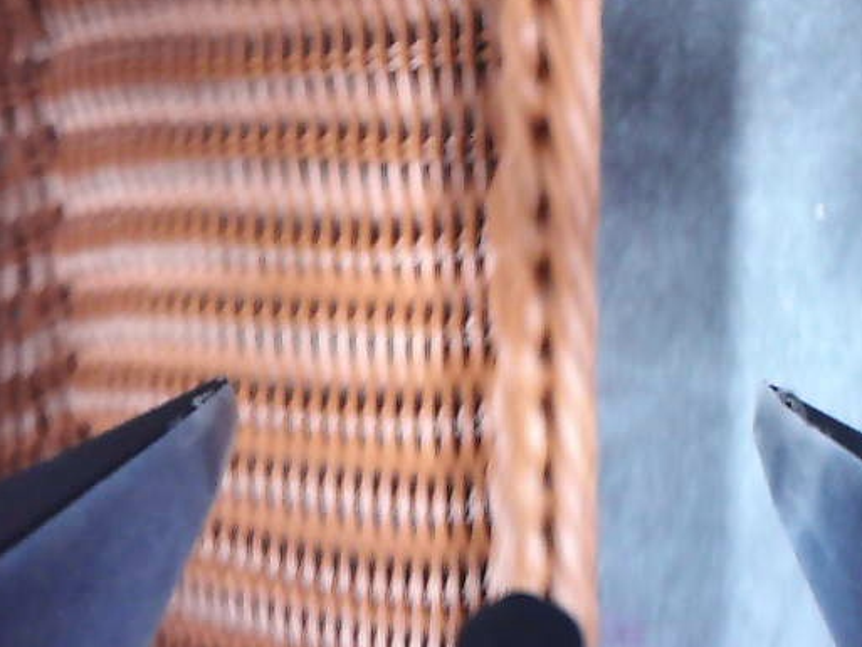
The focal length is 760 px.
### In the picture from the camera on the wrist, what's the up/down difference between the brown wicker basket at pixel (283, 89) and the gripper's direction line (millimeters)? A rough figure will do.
43 millimetres up.

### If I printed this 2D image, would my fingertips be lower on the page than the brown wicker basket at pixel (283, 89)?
Yes.

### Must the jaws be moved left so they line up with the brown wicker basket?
Yes.

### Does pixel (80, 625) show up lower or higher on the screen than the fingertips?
Lower.

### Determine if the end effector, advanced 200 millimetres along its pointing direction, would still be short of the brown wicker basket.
No.

